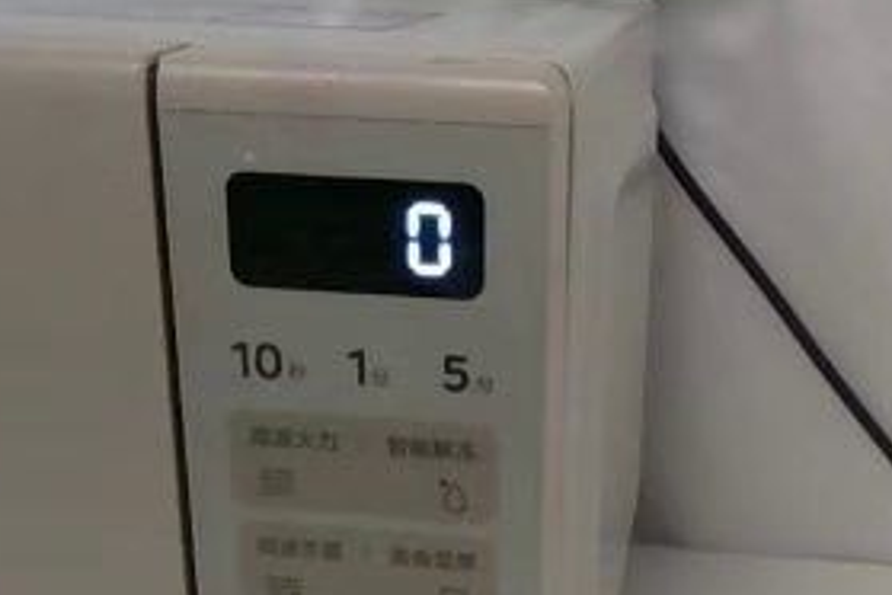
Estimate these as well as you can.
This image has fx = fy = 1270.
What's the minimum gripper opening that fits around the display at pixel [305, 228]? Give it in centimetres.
2.3
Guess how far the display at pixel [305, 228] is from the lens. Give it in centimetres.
25.8
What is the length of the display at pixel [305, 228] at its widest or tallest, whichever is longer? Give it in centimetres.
5.3
